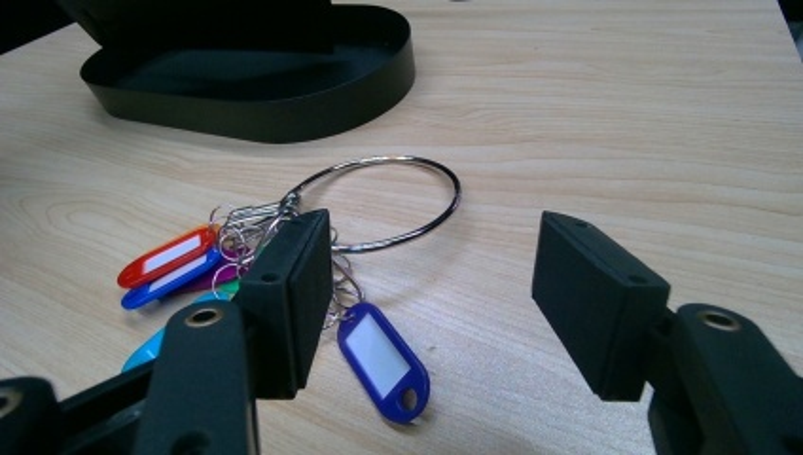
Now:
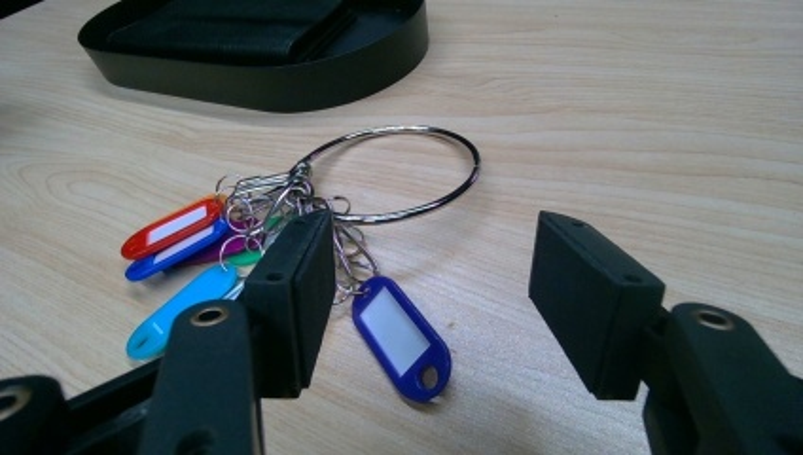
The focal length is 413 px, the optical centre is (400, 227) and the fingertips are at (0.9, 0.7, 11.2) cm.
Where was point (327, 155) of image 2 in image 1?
[316, 186]
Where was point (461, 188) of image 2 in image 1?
[443, 215]
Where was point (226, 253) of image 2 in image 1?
[218, 281]
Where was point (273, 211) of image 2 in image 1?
[264, 240]
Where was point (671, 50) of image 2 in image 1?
[643, 81]
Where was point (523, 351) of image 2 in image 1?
[500, 373]
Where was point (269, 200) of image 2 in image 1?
[260, 229]
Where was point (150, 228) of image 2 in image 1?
[147, 257]
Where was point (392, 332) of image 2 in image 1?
[375, 356]
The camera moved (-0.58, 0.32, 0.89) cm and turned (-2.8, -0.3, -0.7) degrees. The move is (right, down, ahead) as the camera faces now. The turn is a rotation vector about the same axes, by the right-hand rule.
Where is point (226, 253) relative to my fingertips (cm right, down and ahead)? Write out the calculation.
Same point in image 1: (218, 281)
Lens distortion: small
With the camera's turn undone = (218, 281) rotated by (2.8, 0.3, 0.7) degrees = (221, 258)
Parallax in x = 221 - 226 = -5 px, too small to triangulate
Depth ≈ 17.4 cm
Right of the camera = (x - centre x) × depth / focal length = (226 - 400) × 17.4 / 413 = -7.3 cm
Down from the camera = (y - centre y) × depth / focal length = (253 - 227) × 17.4 / 413 = 1.1 cm
From the fingertips = (right, down, depth) - fingertips = (-7.3, 1.1, 17.4) - (0.9, 0.7, 11.2) = (-8.2, 0.4, 6.2) cm
Between the fingers? no
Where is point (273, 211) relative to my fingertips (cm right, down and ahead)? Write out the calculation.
Same point in image 1: (264, 240)
Lens distortion: small
With the camera's turn undone = (264, 240) rotated by (2.8, 0.3, 0.7) degrees = (266, 218)
Parallax in x = 266 - 273 = -7 px, too small to triangulate
Depth ≈ 17.6 cm
Right of the camera = (x - centre x) × depth / focal length = (273 - 400) × 17.6 / 413 = -5.4 cm
Down from the camera = (y - centre y) × depth / focal length = (211 - 227) × 17.6 / 413 = -0.7 cm
From the fingertips = (right, down, depth) - fingertips = (-5.4, -0.7, 17.6) - (0.9, 0.7, 11.2) = (-6.3, -1.4, 6.4) cm
Between the fingers? no
